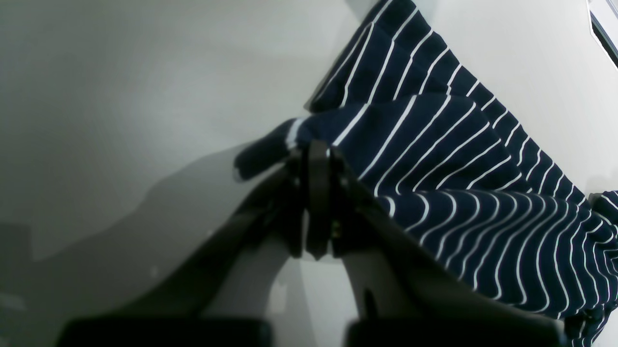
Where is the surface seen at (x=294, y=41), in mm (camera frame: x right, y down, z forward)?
(-17, -114, 221)

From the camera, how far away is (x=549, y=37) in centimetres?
34.8

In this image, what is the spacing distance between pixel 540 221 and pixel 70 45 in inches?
17.24

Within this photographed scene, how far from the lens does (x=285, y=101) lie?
0.698 ft

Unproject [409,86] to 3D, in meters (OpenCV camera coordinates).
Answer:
(0.092, -0.086, 0.253)

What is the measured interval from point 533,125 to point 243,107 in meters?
0.341

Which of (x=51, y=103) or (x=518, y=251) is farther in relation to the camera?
(x=518, y=251)

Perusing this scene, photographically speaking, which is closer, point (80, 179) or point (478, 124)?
point (80, 179)

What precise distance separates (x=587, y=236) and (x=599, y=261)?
1.32 inches

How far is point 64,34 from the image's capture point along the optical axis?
0.163 metres

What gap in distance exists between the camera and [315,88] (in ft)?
0.730

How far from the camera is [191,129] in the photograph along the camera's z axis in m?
0.188

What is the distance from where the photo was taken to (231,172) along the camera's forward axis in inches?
7.60

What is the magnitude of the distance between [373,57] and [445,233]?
17.2 cm

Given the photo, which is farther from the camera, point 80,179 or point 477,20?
point 477,20

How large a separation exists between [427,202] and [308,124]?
12.0 cm

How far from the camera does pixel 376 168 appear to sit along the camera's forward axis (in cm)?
21.2

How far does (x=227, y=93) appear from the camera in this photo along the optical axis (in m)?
0.199

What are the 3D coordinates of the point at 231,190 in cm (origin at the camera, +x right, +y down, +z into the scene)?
(-6.0, 1.0, 19.1)

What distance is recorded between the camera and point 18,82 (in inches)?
6.04

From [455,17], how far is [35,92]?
375 millimetres
